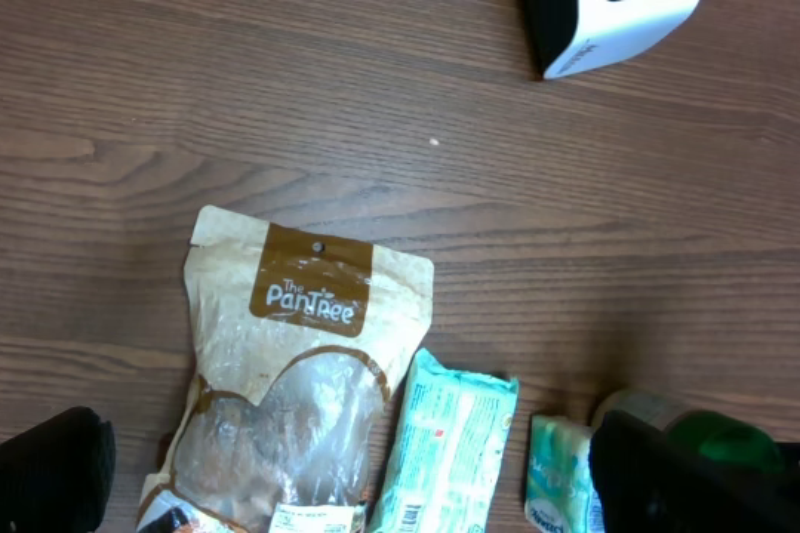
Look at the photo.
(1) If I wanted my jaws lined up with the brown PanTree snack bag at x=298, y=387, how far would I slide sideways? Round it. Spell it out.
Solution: two centimetres left
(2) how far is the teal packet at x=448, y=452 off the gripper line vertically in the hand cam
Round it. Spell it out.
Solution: seventeen centimetres down
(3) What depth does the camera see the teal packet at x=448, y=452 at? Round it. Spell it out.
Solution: thirty-one centimetres
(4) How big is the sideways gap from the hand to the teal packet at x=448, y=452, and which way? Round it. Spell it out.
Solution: seven centimetres right
